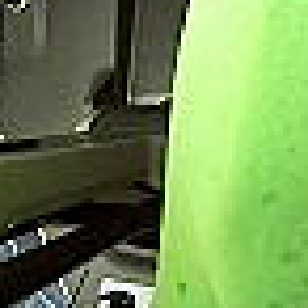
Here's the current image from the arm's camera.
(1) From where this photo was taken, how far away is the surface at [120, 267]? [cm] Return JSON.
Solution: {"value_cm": 49.3}
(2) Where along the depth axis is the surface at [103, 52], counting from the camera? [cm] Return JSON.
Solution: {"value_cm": 51.3}
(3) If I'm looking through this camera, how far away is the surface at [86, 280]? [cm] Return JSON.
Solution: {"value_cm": 52.5}
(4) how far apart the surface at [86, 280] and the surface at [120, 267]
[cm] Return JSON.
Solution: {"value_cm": 6.3}
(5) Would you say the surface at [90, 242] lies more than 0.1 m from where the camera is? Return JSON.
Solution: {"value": true}
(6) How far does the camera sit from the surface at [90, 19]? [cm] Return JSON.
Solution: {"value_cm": 52.5}
